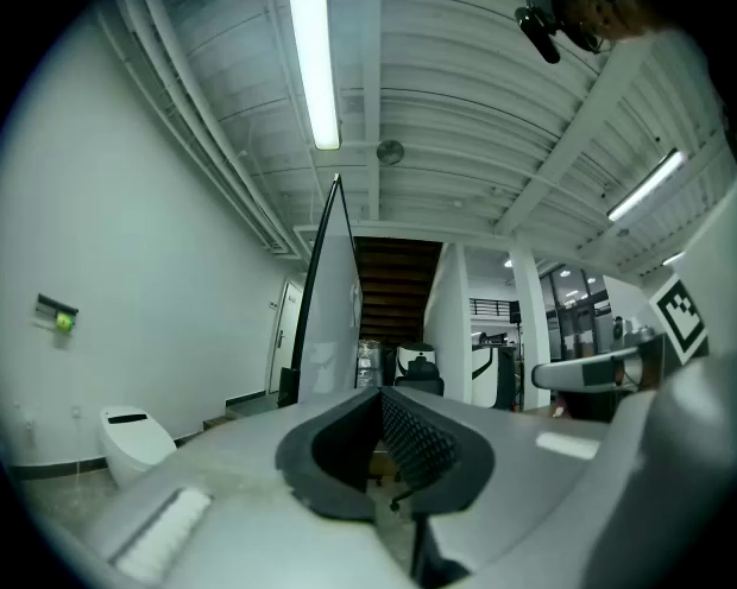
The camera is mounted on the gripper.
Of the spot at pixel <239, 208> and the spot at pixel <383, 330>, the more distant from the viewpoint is the spot at pixel <383, 330>.
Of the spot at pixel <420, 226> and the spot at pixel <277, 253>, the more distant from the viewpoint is the spot at pixel <277, 253>.
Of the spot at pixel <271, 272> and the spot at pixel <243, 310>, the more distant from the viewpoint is the spot at pixel <271, 272>.
